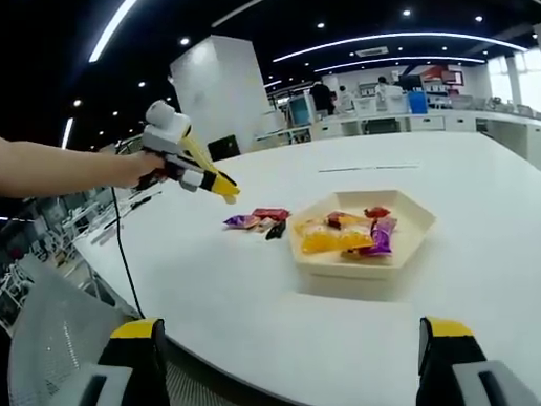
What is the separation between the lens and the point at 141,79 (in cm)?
331.2

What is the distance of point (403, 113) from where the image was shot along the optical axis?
1.96 meters

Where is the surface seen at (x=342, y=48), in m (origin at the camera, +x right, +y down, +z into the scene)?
(1.751, -4.155, 4.573)

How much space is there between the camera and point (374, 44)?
4167mm

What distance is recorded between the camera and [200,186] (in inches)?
13.15

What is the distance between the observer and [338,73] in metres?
5.30

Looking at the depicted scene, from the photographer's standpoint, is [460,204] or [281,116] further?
[281,116]

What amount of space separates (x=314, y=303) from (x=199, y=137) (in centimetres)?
343.0

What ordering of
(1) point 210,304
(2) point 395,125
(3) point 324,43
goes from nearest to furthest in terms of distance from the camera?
1. (1) point 210,304
2. (2) point 395,125
3. (3) point 324,43

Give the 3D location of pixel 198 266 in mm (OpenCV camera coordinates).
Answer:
(-124, 106, 351)

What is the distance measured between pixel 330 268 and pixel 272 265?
0.10 m

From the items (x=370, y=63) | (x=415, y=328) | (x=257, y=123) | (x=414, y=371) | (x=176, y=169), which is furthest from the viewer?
(x=370, y=63)

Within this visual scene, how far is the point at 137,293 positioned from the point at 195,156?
0.26 metres

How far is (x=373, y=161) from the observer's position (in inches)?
24.29

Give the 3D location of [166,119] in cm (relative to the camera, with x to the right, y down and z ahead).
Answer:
(-15.8, -12.8, 28.9)

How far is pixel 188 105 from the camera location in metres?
3.09

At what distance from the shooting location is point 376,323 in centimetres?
16.4

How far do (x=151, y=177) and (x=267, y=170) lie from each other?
1.804ft

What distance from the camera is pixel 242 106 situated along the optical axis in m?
3.02

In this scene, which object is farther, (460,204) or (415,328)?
(460,204)

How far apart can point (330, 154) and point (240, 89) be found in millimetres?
2721

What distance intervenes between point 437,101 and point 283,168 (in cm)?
469.3
